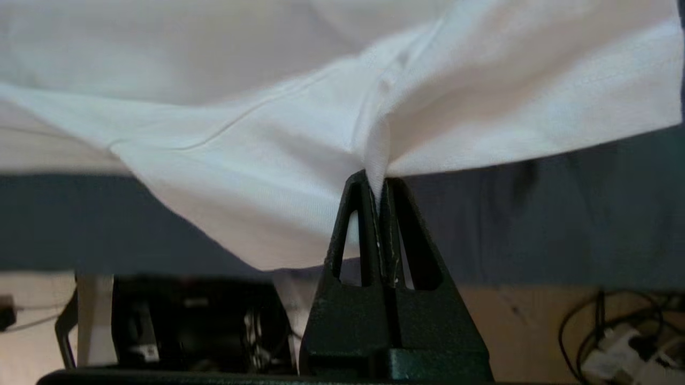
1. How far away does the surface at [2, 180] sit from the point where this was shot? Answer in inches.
approx. 8.0 in
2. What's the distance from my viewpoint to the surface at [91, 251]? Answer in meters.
approx. 0.212 m
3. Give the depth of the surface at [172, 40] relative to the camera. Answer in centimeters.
approx. 16.6 cm
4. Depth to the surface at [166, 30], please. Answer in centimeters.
approx. 16.7 cm
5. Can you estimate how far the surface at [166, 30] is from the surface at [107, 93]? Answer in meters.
approx. 0.049 m
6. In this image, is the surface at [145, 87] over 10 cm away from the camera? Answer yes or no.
yes
